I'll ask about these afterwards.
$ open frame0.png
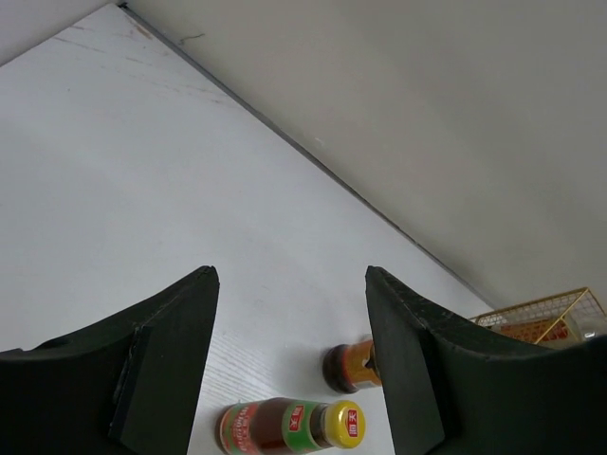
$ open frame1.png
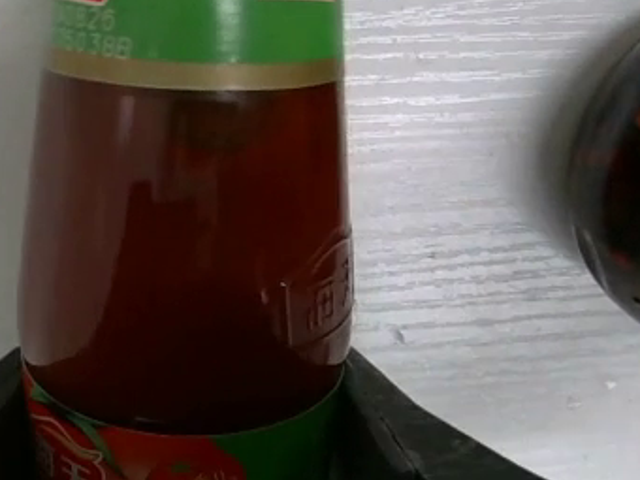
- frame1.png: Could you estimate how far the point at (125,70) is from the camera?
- It's 8.7 cm away.
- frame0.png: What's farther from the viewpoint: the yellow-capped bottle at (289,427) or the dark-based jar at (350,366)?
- The dark-based jar is further.
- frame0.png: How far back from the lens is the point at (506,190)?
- Approximately 65.9 cm.
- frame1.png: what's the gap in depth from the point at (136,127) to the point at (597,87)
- About 5.4 cm further away.
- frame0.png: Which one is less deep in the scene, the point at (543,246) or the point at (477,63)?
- Should be the point at (477,63).
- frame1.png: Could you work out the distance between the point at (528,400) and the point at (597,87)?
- Roughly 6.7 cm.
